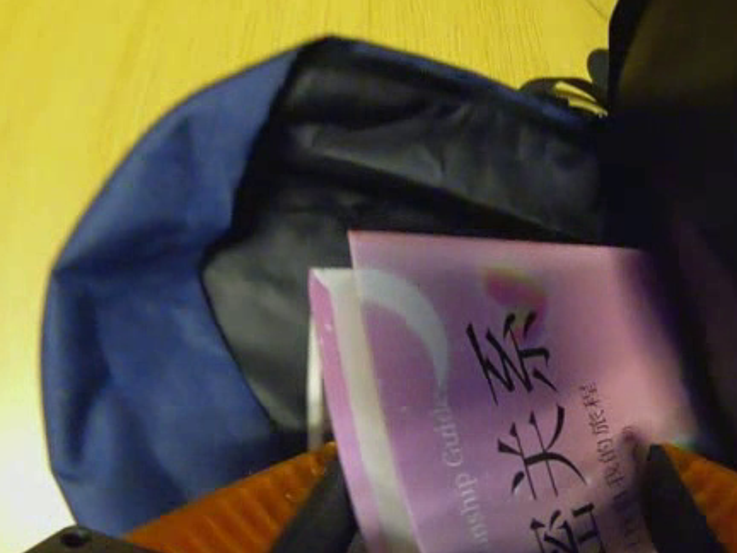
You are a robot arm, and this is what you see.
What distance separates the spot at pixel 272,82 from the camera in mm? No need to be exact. 172
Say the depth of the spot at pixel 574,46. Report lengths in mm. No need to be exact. 322
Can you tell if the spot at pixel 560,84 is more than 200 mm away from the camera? Yes.
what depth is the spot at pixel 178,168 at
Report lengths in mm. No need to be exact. 169
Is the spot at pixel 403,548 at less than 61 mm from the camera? No.
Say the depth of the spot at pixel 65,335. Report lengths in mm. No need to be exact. 164
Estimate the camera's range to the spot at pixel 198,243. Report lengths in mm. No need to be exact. 190
